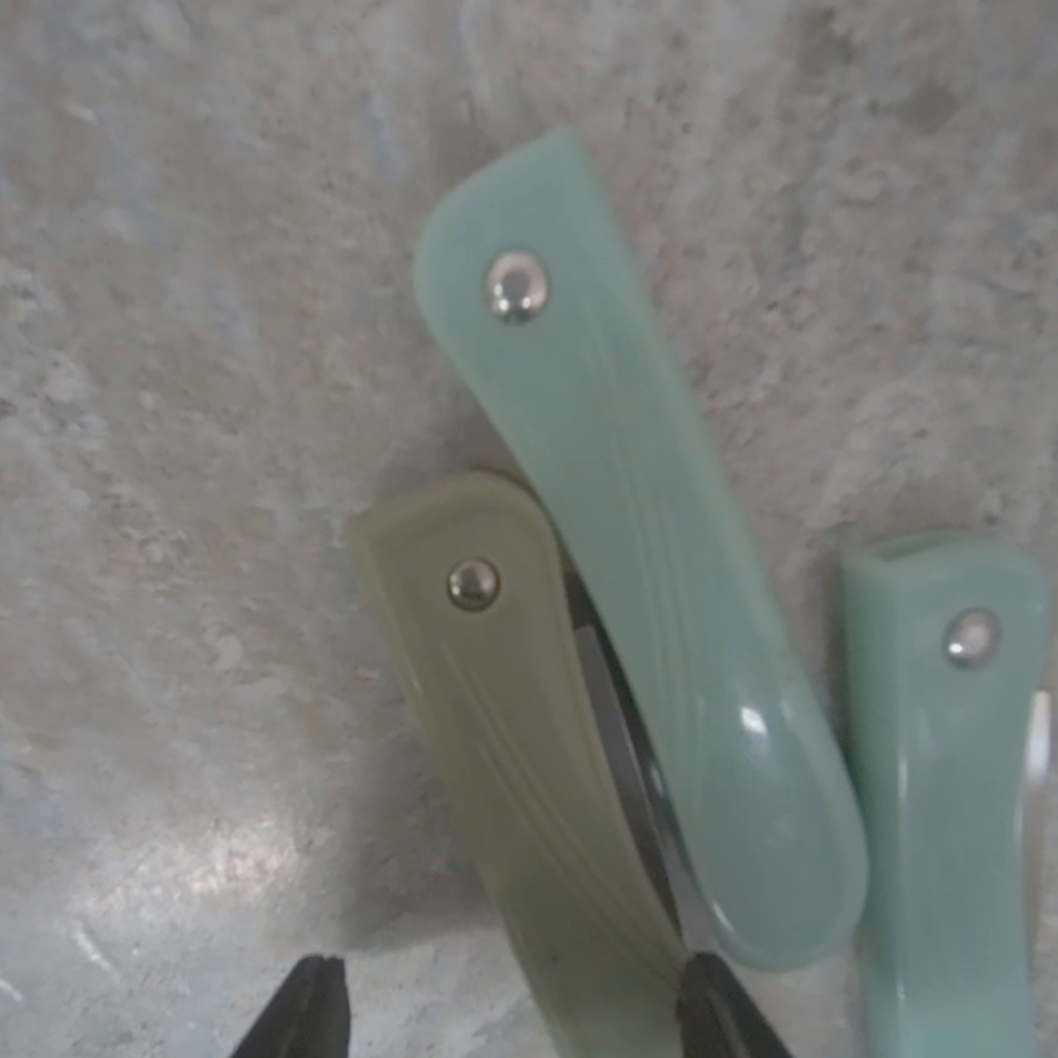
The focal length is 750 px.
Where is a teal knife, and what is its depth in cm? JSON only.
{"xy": [532, 296], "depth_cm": 8.1}
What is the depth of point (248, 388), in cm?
8.8
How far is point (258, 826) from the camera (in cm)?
10.1
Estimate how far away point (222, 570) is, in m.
0.093
